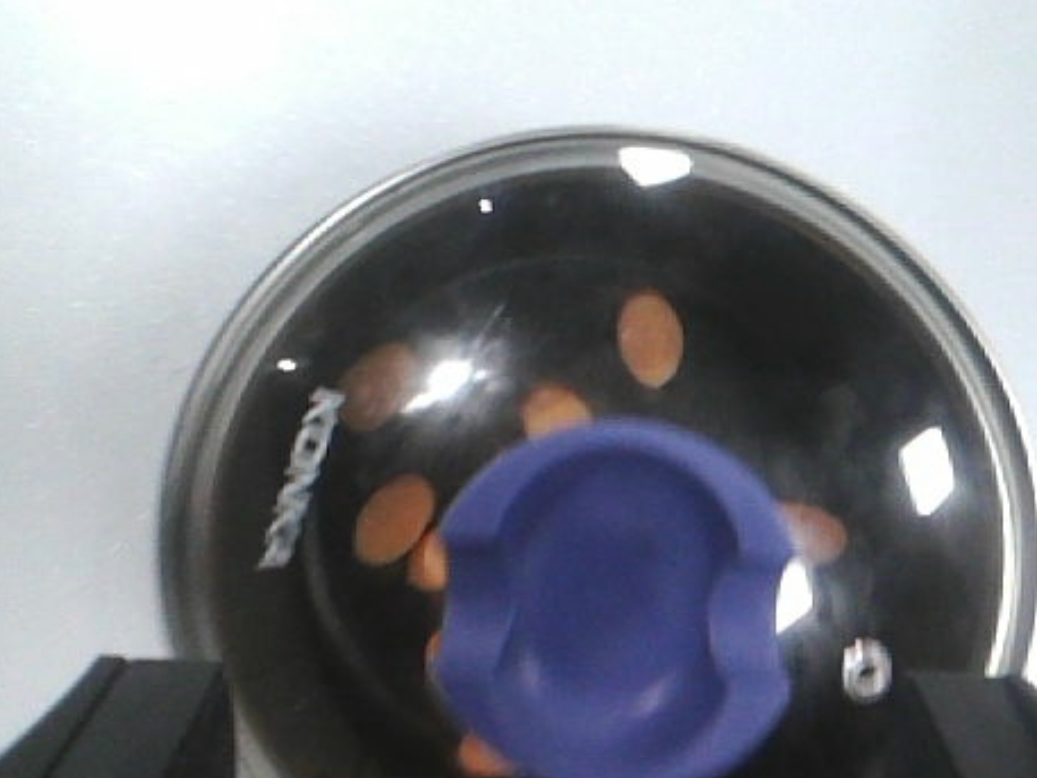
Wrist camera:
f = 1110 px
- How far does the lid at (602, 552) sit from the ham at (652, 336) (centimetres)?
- approx. 13.4 centimeters
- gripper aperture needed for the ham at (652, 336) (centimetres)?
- approx. 1.8 centimeters
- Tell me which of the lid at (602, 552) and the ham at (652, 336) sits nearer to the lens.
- the lid
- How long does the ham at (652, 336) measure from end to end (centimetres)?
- approx. 2.6 centimeters
